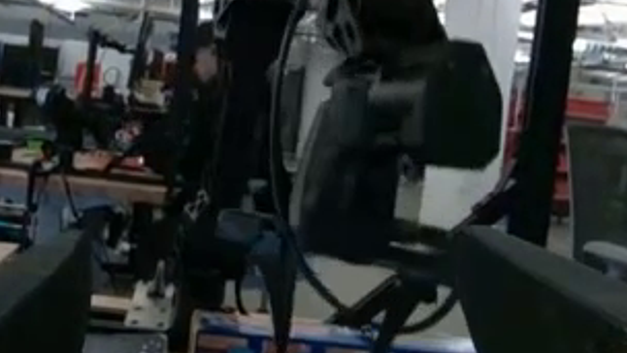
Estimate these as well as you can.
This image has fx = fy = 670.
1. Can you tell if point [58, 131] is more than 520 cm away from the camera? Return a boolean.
False
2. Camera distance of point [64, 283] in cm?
About 8.7 cm
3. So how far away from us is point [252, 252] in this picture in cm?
About 46.8 cm
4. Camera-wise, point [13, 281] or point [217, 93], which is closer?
Point [13, 281]
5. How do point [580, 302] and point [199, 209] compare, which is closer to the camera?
Point [580, 302]
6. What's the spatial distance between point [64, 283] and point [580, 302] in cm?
About 6.4 cm
